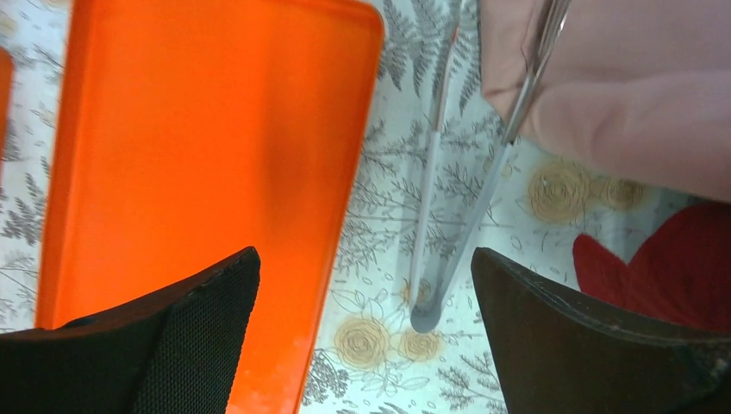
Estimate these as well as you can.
- To keep the part of the pink garment seen at (665, 68) in the shot while discarding one half, right or left, which half goes?
= left
- To get the orange tray seen at (219, 86) out of the picture by the longest sideways route, do I slide it right or left?
= right
- Measuring sideways from the pink garment seen at (665, 68), which edge of the frame, left or right, could a ruler reach in the shortest distance?
= right
